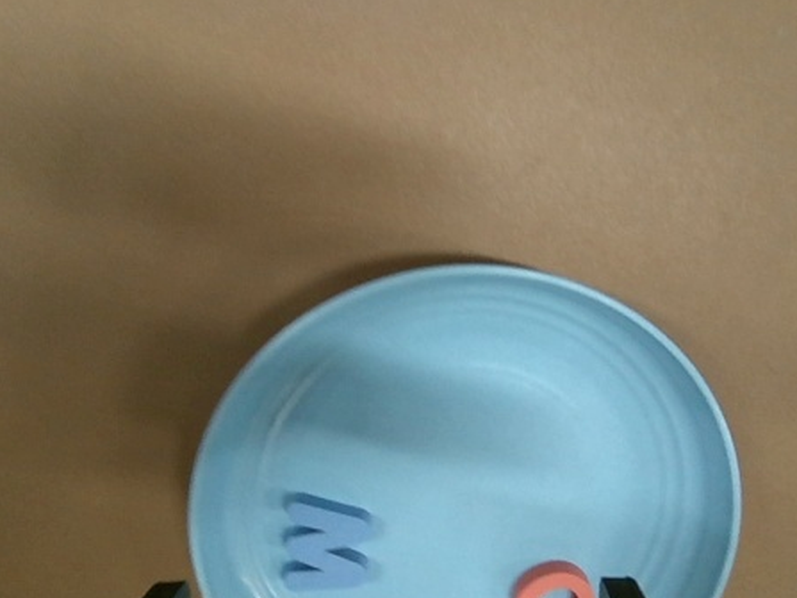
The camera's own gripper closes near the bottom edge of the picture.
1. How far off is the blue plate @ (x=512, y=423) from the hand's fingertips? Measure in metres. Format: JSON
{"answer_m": 0.104}
